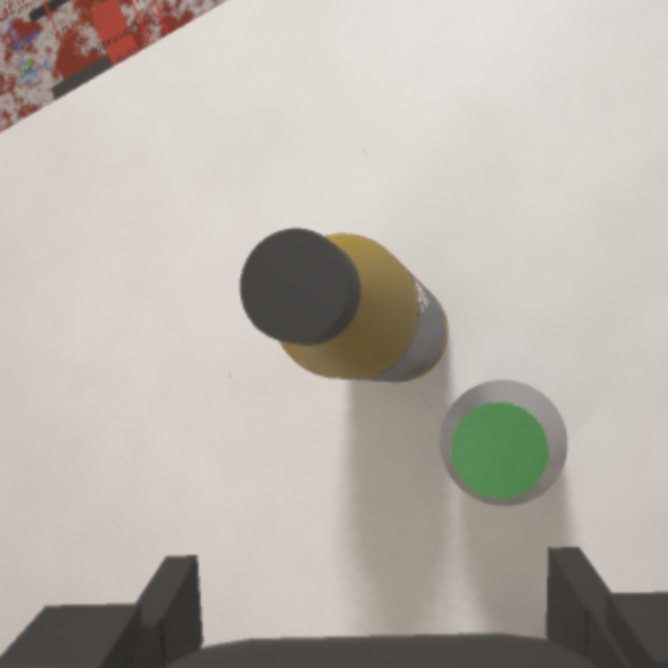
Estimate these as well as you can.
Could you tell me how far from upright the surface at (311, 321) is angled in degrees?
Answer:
90
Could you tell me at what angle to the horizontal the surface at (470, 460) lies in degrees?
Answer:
0
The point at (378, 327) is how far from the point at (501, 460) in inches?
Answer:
2.2
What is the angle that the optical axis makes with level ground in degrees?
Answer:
74
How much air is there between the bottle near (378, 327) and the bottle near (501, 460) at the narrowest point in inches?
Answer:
0.9
